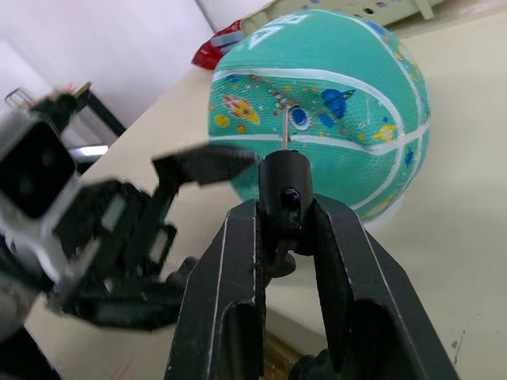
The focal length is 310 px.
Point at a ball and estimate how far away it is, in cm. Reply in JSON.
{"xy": [331, 69], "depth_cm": 17.6}
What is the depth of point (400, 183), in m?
0.197
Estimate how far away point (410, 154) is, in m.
0.190
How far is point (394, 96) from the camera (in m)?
0.180
